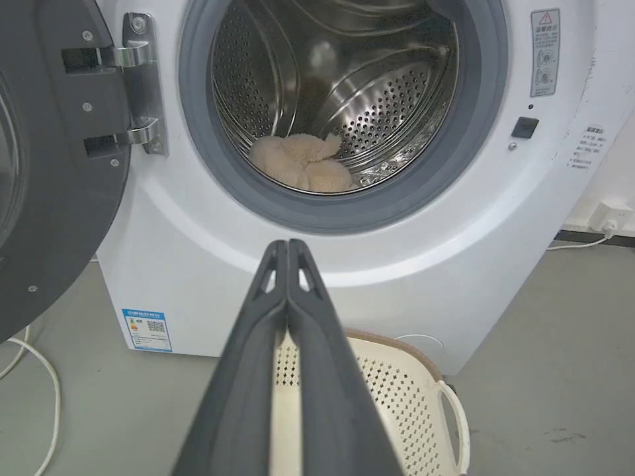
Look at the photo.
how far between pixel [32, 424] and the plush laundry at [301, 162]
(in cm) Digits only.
59.6
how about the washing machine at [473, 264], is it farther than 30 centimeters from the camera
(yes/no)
Yes
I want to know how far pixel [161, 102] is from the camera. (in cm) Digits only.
33.1
